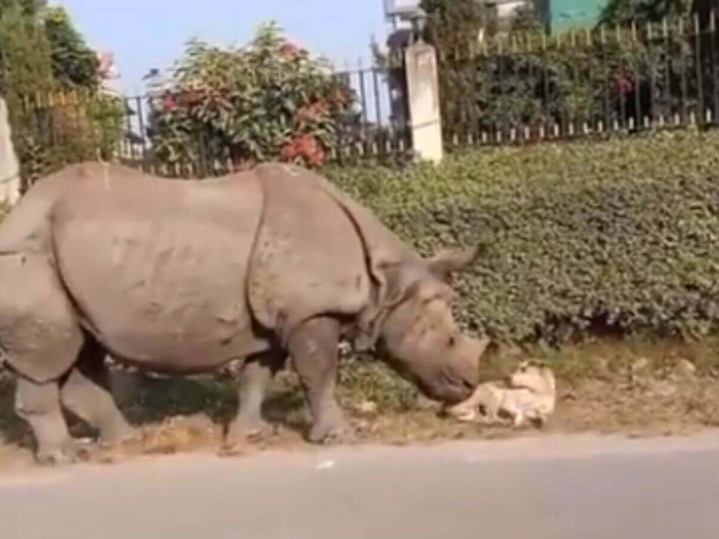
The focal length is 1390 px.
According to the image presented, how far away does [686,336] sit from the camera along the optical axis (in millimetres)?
8521

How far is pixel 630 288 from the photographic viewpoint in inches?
335

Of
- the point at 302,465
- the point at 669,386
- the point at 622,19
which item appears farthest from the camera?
the point at 622,19

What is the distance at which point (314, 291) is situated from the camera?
6508 mm

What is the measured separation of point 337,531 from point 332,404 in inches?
45.0

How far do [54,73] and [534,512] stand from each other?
1101 cm

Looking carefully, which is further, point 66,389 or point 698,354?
point 698,354

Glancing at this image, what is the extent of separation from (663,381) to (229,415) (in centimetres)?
259

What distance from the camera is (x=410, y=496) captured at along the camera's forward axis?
5.98 metres

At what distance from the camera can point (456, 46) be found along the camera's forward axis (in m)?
12.6

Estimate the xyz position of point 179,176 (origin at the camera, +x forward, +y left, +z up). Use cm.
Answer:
(1159, 151, 78)

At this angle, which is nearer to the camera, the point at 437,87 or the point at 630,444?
the point at 630,444

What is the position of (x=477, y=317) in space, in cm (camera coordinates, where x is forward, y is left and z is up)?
(861, -73, -30)

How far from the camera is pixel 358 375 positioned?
8315 mm

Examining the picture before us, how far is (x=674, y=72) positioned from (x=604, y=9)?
14.3 feet

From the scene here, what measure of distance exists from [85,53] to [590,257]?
9.39m

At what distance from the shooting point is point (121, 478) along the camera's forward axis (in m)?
6.40

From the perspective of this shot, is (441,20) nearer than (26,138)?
No

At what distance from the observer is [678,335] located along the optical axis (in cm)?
854

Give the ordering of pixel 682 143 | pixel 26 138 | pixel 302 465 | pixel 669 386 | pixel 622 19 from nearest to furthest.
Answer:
pixel 302 465 → pixel 669 386 → pixel 682 143 → pixel 26 138 → pixel 622 19

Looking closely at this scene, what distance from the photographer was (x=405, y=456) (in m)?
6.44

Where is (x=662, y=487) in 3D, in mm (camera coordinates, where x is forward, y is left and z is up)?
(5885, -1275, -920)

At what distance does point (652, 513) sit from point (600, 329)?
316 centimetres
